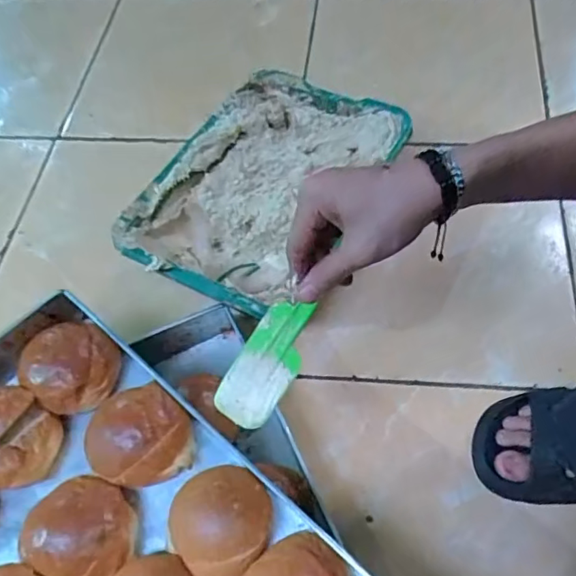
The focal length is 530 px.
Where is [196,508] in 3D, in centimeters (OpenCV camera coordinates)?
(-8.2, 20.2, 47.3)

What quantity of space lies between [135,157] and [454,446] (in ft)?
2.12

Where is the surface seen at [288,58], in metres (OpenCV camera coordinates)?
(0.007, -0.514, 1.241)

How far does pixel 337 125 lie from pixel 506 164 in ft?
1.46

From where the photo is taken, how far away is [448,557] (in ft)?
1.68

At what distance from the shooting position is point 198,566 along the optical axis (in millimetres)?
457

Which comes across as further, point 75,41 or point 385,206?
point 75,41

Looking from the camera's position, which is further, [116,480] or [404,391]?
[404,391]

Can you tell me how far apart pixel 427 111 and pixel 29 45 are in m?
0.81

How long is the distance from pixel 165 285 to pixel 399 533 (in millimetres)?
428

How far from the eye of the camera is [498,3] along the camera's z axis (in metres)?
1.01

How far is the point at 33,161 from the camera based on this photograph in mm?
974

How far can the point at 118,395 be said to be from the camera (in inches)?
21.83

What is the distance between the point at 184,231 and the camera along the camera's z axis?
2.437ft

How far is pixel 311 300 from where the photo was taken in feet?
1.28

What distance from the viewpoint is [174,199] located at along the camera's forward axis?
0.73 metres

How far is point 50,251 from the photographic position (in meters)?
0.82

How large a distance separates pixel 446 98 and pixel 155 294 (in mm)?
553

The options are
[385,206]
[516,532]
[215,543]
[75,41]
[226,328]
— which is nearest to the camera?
[385,206]

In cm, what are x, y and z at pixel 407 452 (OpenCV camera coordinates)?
(13.8, 18.9, 57.9)

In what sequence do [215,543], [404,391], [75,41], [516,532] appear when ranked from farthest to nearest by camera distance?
1. [75,41]
2. [404,391]
3. [516,532]
4. [215,543]

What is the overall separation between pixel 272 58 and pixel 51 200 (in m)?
0.62
